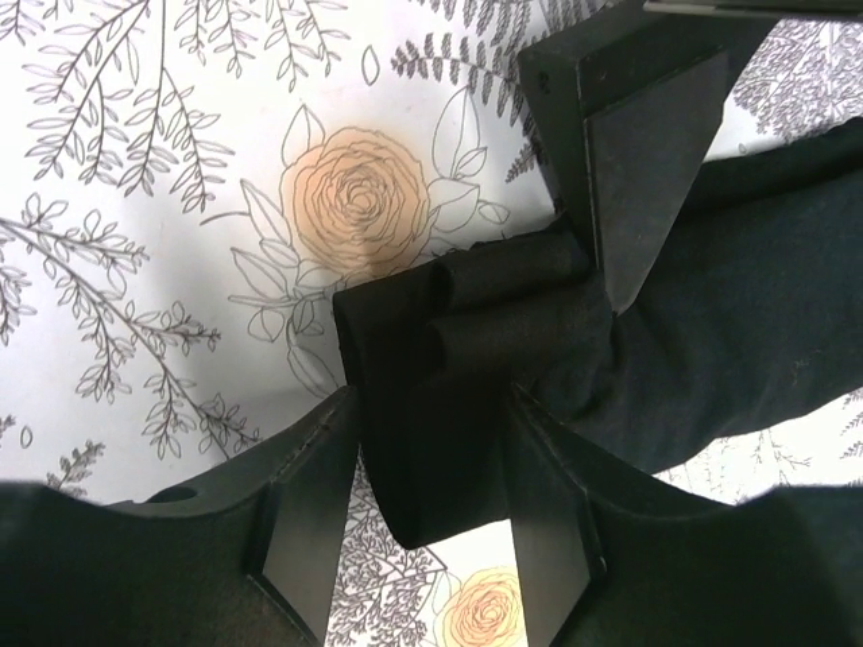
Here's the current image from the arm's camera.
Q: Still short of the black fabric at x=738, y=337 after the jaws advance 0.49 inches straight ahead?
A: yes
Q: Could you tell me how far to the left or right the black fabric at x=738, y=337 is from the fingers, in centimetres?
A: It comes to 10.4 centimetres to the right.
